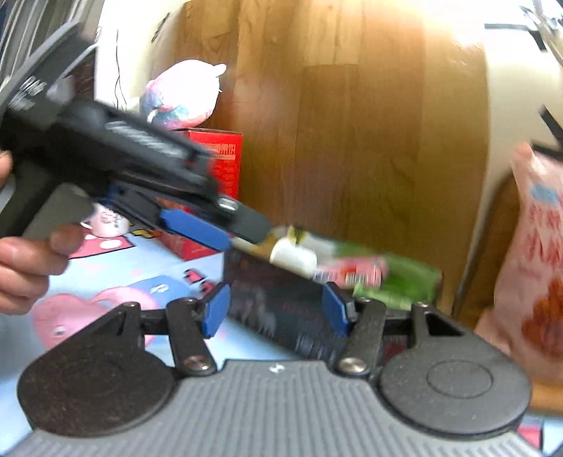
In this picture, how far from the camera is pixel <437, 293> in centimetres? 20.0 cm
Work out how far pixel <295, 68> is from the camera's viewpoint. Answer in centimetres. 35.2 cm
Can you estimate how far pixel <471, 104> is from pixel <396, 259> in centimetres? 21.0 cm
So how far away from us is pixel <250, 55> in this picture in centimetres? 39.9 cm
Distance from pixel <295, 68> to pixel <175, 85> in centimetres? 19.4 cm
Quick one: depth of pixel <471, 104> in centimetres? 21.8 cm
